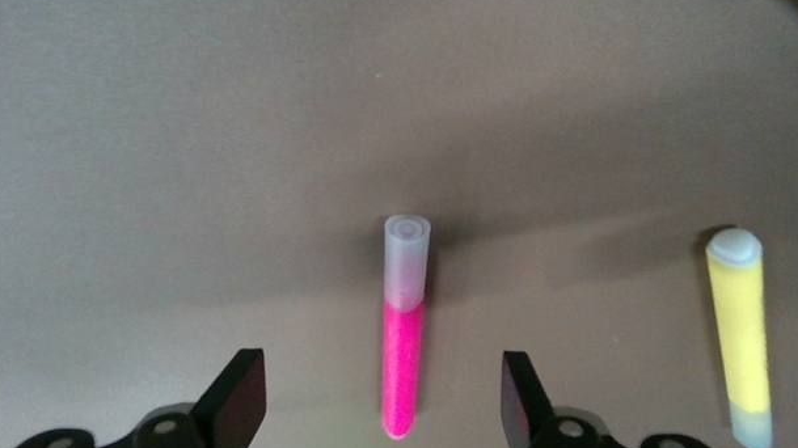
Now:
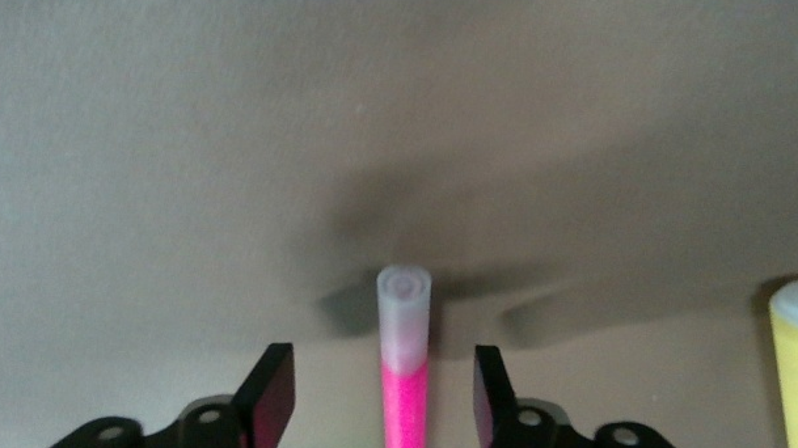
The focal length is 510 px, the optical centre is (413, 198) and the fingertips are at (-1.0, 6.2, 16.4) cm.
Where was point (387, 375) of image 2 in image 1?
[388, 311]
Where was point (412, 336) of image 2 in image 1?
[412, 275]
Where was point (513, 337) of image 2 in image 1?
[497, 280]
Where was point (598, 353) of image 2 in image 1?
[568, 296]
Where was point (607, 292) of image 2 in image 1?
[577, 241]
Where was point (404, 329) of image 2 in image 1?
[406, 268]
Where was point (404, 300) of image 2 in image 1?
[407, 240]
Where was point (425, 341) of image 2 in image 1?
[423, 280]
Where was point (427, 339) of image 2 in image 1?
[425, 279]
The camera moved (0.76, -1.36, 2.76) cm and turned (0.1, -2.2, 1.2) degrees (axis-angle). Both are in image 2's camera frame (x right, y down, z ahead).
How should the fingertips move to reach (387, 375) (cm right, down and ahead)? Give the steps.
Match in image 1: (388, 311)
Lens distortion: small
Corrected for the turn = (388, 311) rotated by (-0.1, 2.2, -1.2) degrees = (410, 312)
Disparity in y = 312 - 375 = -63 px
Pixels from centre = 312 - 198 = 114 px
Depth = (focal length × move down - pixels from centre × move ahead) / disparity = (510 × (-1.36) - 114 × 2.76) / (-63) = (-693.6 - 314.64) / (-63) = -1008.24 / (-63) = 16.0 cm
Right of the camera = (x - centre x) × depth / focal length = (387 - 413) × 16.0 / 510 = -0.8 cm
Down from the camera = (y - centre y) × depth / focal length = (375 - 198) × 16.0 / 510 = 5.6 cm
Offset = (right, down, depth) - fingertips = (-0.8, 5.6, 16.0) - (-1.0, 6.2, 16.4) = (0.2, -0.6, -0.4) cm
Between the fingers? yes
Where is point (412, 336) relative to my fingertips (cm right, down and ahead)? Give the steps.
Match in image 1: (412, 275)
Lens distortion: small
Corrected for the turn = (412, 275) rotated by (-0.1, 2.2, -1.2) degrees = (433, 276)
Disparity in y = 276 - 336 = -60 px
Pixels from centre = 276 - 198 = 78 px
Depth = (focal length × move down - pixels from centre × move ahead) / disparity = (510 × (-1.36) - 78 × 2.76) / (-60) = (-693.6 - 215.28) / (-60) = -908.88 / (-60) = 15.1 cm
Right of the camera = (x - centre x) × depth / focal length = (412 - 413) × 15.1 / 510 = 0.0 cm
Down from the camera = (y - centre y) × depth / focal length = (336 - 198) × 15.1 / 510 = 4.1 cm
Offset = (right, down, depth) - fingertips = (0.0, 4.1, 15.1) - (-1.0, 6.2, 16.4) = (1.0, -2.1, -1.3) cm
Between the fingers? no
